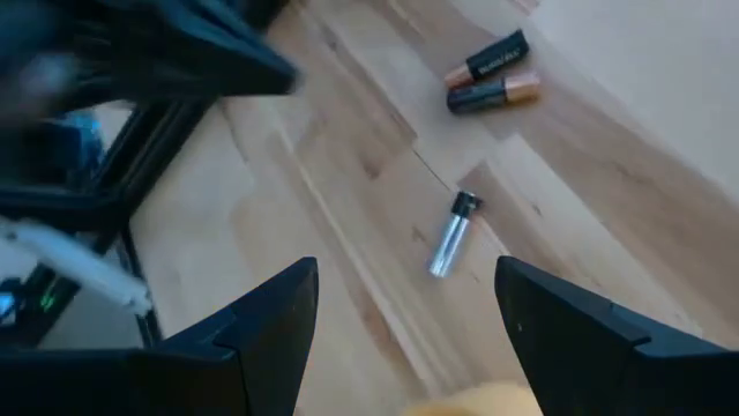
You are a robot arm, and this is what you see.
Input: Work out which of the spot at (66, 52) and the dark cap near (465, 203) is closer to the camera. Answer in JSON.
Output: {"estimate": "spot at (66, 52)"}
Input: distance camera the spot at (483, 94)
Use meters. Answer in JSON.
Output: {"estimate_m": 0.205}
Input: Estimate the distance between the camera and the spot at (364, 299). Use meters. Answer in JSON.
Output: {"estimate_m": 0.246}
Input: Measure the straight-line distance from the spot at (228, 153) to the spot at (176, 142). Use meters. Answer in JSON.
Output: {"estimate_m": 0.077}
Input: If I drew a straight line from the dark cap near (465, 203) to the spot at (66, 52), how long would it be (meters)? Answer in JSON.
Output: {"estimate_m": 0.188}
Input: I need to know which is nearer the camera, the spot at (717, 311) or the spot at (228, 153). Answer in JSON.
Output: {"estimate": "spot at (717, 311)"}
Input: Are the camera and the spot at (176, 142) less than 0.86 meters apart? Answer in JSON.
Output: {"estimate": true}
